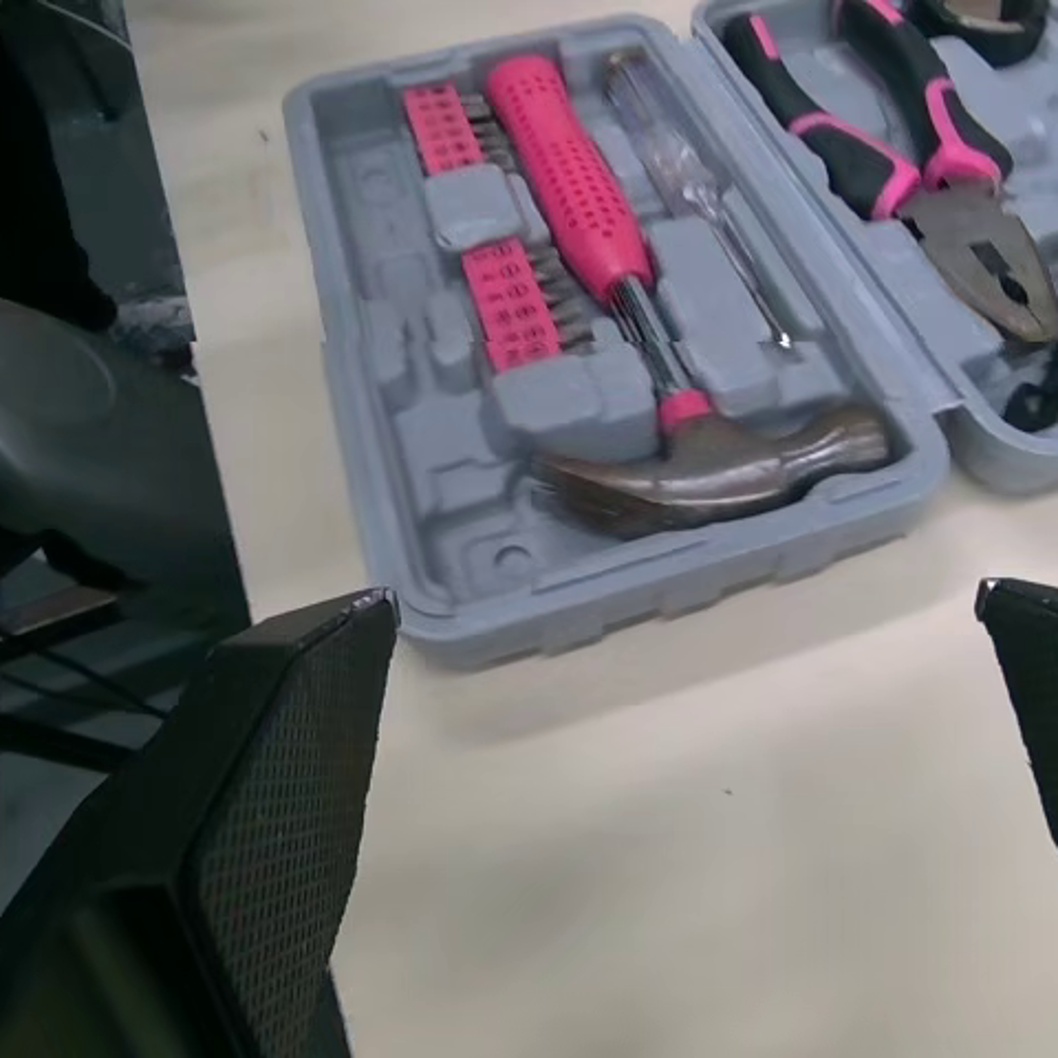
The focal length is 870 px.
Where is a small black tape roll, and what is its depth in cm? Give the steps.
Pixel: (1006, 38)
Opposite edges: (924, 34), (1043, 34)
Apparent size = 1043 − 924 = 119 px
True size ≈ 3.6 cm
Distance = focal length × true size / apparent size = 870 × 3.6 / 119 = 26.3 cm
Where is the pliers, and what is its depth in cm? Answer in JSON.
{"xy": [981, 247], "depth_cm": 21.6}
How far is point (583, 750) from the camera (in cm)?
16.5
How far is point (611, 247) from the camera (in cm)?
21.9
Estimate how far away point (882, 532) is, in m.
0.180
